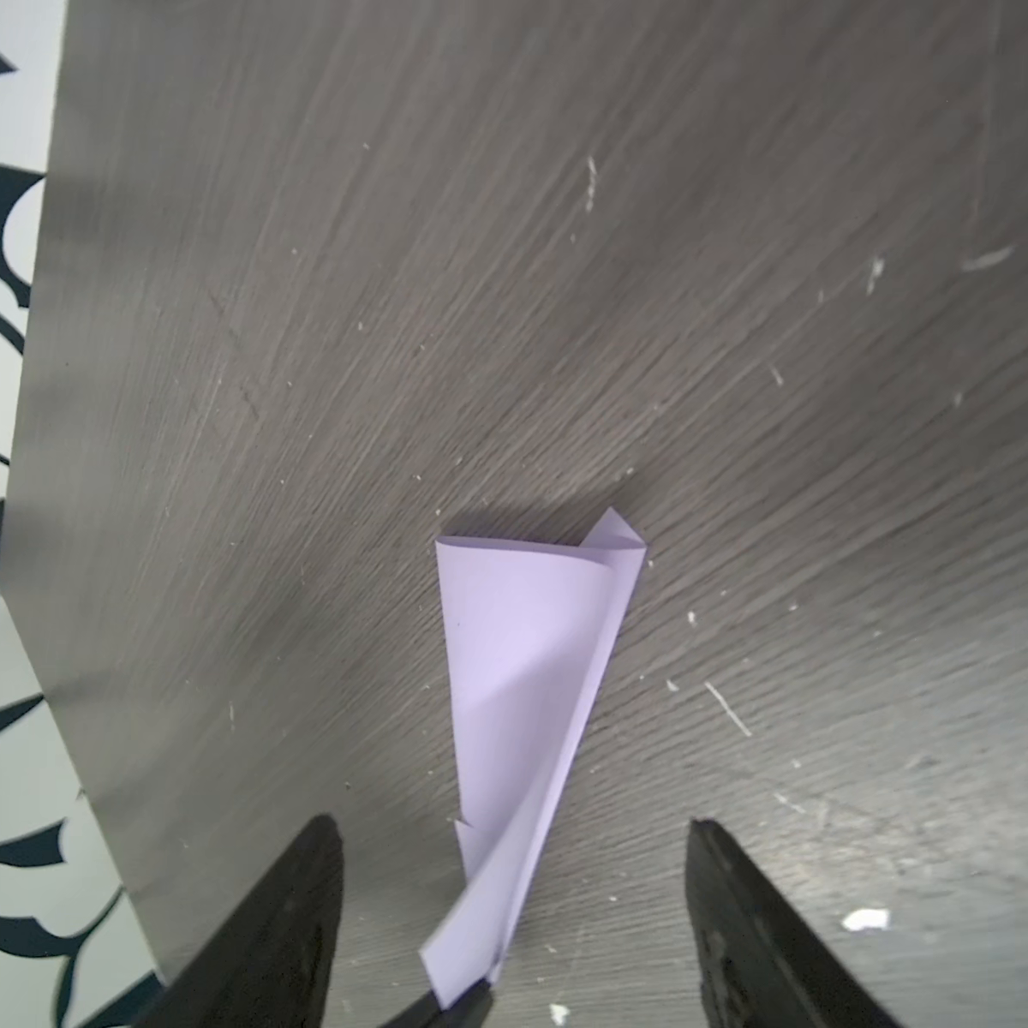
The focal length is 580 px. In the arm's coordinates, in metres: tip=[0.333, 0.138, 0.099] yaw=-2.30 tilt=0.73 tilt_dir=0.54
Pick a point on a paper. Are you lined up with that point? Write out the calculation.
Paper: at (534, 601)
Spot straight below the gripper: (708, 649)
Gap right in the image ≈ -0.057 m
Gap up in the image ≈ -0.001 m
Image right, in the arm's axes = (cos(yaw), sin(yaw)) = (cos(-2.30), sin(-2.30)) = (-0.666, -0.746)
Image up, in the arm's axes = (-sin(yaw), cos(yaw)) = (0.746, -0.666)
Move = gap right × image right + gap up × image up = -0.057 × (-0.666, -0.746) + (-0.001) × (0.746, -0.666) = (0.037, 0.043) m
New position = tip + move = (0.333, 0.138) + (0.037, 0.043) = (0.370, 0.181) m
Distance to move = √(0.037² + 0.043²) = 0.057 m
Lined up (within 0.02 m)? 0.057 ≥ 0.02, so no
